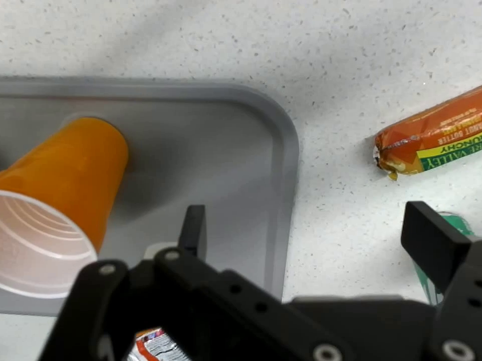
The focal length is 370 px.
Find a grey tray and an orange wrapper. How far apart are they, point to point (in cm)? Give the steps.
Grey tray: at (212, 151), depth ≈ 31.1 cm
Orange wrapper: at (456, 120), depth ≈ 25.7 cm
Offset across the image ≈ 17.5 cm
Depth offset = 31.1 − 25.7 = 5.4 cm
Straight-line distance = √(offset across the image² + depth offset²) = √(17.5² + 5.4²) = 18.3 cm
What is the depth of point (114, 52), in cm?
26.8
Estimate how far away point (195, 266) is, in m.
0.105
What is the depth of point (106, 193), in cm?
25.4
